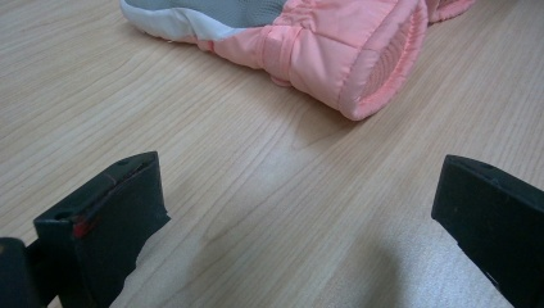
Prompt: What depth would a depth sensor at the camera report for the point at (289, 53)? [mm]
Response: 141 millimeters.

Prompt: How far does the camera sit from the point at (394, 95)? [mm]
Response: 155 millimeters.

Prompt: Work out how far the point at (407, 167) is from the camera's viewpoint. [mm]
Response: 131 millimeters.

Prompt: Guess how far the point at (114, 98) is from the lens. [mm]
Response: 164 millimeters.

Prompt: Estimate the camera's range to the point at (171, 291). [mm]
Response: 104 millimeters.

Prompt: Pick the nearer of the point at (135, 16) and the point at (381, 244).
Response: The point at (381, 244).

